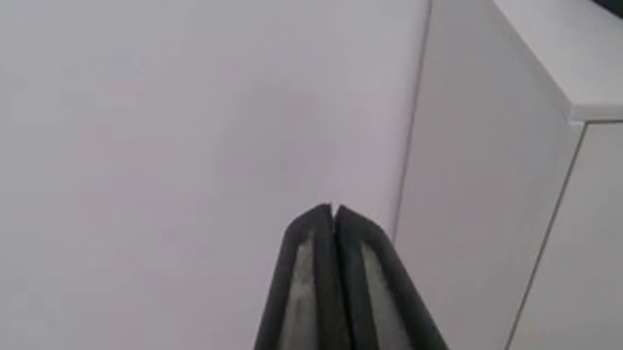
Query: the point at <196, 264> vs the point at <57, 60>, which is further away
Result: the point at <196, 264>
Query: Which one is closer to the lens, the point at <74, 308> or the point at <150, 163>, in this image?
Result: the point at <150, 163>
Query: how much further back is the point at <9, 270> compared to the point at <480, 262>
Result: 24.3 cm
Query: is the camera less than 40 cm away from the point at <426, 79>
Result: no
Query: If I drew a straight line from the point at <9, 270> to the point at <150, 163>, how long would it be?
Result: 21.6 cm
Query: What's the spatial distance between the point at <426, 79> and the point at <57, 60>?
Result: 31.9 cm
